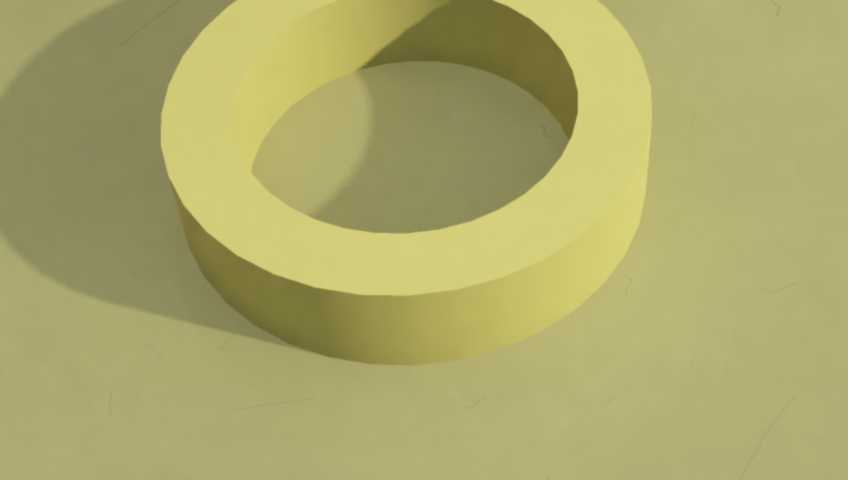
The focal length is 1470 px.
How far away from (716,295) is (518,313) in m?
0.04

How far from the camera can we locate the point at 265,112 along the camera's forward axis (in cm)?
34.8

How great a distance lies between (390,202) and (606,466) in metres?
0.08

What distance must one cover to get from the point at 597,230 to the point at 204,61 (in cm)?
10.0

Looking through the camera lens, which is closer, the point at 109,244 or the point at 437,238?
the point at 437,238

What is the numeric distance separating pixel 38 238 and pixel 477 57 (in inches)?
4.45

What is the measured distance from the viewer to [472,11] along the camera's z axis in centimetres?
34.9

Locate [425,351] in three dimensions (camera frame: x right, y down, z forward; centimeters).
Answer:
(0.0, 2.3, 30.4)

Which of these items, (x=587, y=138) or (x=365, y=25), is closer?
(x=587, y=138)

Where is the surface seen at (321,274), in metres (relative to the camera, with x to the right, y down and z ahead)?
(-0.020, 0.007, 0.293)

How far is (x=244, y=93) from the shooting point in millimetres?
334

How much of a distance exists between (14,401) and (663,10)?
7.27 inches

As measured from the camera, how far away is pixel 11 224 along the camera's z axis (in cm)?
33.9

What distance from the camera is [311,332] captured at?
1.001 ft

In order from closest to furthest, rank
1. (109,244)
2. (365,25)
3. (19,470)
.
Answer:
1. (19,470)
2. (109,244)
3. (365,25)

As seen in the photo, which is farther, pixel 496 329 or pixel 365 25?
pixel 365 25

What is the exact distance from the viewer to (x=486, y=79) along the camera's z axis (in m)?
0.36

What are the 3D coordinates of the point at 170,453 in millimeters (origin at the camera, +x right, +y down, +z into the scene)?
(-51, 43, 297)

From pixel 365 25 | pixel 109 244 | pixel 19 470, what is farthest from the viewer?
pixel 365 25

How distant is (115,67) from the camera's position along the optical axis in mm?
371

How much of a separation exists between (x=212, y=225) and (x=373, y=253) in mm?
35

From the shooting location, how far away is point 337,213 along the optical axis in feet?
1.10

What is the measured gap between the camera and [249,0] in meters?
0.35
